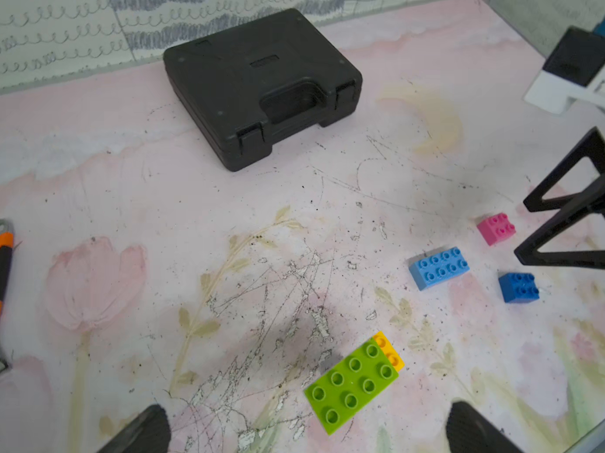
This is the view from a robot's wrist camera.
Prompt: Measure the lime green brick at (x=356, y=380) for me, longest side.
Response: about 6.3 cm

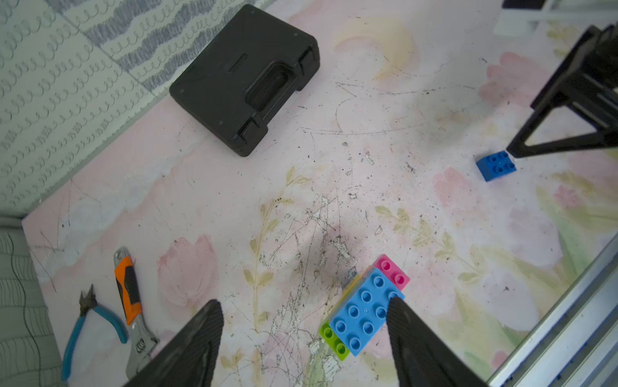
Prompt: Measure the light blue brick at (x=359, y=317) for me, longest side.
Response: about 6.2 cm

